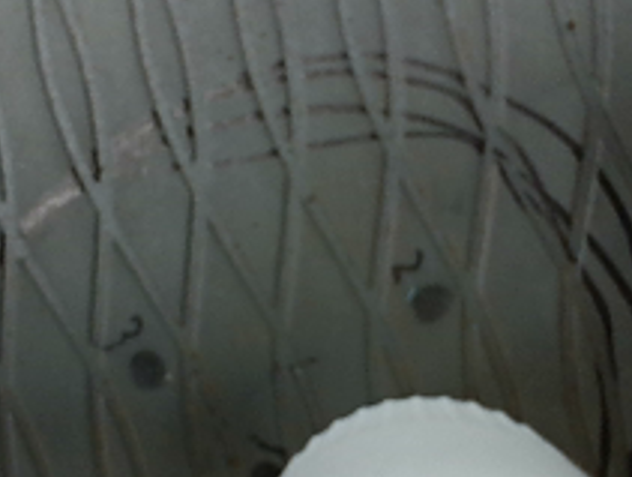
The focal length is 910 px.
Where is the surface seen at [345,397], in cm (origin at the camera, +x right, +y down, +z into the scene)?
(0.3, 1.6, 9.5)

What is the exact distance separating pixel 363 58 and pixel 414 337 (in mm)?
28

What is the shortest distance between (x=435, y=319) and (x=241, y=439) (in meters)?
0.024

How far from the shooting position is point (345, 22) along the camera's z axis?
0.090 m

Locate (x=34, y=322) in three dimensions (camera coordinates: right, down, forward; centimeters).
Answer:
(-3.0, 0.9, 9.6)

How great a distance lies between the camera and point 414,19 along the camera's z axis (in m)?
0.089

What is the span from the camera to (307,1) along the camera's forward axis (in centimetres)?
8.9

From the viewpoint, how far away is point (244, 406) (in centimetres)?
9.6

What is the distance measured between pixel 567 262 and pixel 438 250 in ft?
0.042

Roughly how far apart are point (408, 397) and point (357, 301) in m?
0.011

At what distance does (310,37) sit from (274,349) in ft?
0.104

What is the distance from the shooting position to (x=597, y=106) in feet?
0.293

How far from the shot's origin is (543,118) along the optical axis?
0.090 m

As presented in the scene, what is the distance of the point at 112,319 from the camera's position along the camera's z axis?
9.5 centimetres

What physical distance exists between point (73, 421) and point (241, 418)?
0.059 ft

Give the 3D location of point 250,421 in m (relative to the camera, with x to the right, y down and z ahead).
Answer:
(-0.007, 0.019, 0.096)

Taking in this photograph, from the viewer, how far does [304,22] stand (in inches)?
3.53

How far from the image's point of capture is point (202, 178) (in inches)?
3.64
